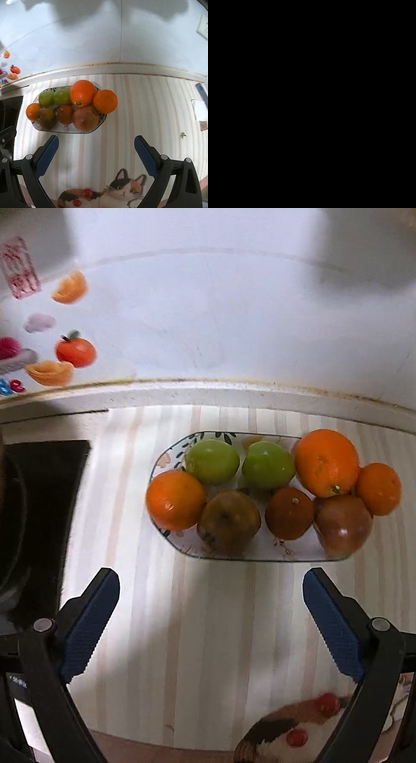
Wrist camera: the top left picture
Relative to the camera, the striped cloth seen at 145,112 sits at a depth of 29.3 cm.
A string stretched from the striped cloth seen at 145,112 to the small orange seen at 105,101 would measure 14.4 cm.
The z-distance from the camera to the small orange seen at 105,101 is 23.3 cm.
